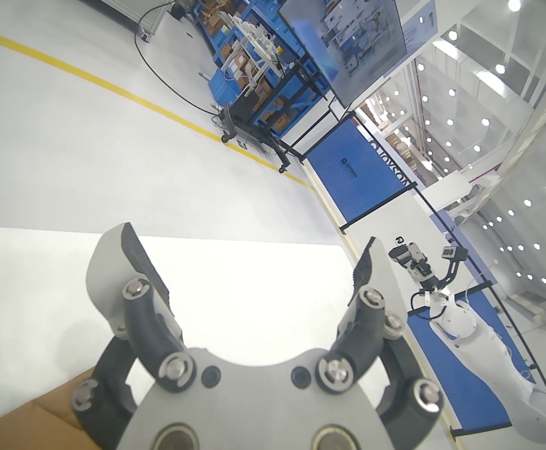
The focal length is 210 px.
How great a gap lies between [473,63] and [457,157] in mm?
2131

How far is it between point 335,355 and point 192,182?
1470mm

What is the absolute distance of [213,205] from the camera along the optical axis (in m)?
1.423

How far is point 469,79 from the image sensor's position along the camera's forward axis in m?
3.399

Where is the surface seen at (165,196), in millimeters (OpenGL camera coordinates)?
(-602, 158, -1138)

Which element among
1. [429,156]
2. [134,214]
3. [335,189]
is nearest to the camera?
[134,214]

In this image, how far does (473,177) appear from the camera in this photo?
397.3cm

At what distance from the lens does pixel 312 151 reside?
151.28 inches

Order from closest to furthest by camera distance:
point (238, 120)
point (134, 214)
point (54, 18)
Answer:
point (134, 214) → point (54, 18) → point (238, 120)

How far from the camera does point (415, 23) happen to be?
2.460 m

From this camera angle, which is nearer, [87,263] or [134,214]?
[87,263]

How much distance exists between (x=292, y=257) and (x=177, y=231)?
2.507 feet

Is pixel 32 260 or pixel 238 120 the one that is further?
pixel 238 120

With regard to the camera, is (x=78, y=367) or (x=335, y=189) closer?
(x=78, y=367)

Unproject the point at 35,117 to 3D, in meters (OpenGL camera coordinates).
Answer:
(-1.058, 0.488, -0.797)

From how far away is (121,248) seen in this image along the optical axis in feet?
0.281

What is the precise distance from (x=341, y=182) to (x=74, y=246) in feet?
11.683

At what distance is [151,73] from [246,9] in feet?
8.235

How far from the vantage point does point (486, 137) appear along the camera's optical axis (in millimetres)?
3974

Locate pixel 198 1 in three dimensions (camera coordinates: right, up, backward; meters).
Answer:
(-1.414, 4.337, -3.744)

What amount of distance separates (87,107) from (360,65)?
2424 millimetres

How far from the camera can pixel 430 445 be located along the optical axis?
5.795 feet

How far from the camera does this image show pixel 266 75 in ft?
7.869
